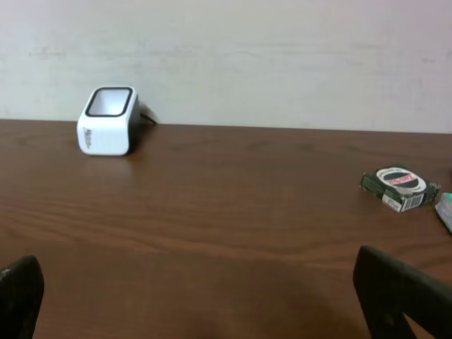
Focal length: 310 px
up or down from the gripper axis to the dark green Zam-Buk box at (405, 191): Down.
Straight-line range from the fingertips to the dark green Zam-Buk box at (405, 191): 38.5 cm.
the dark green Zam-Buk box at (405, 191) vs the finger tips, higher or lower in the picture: Higher.
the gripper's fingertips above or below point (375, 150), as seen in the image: Below.
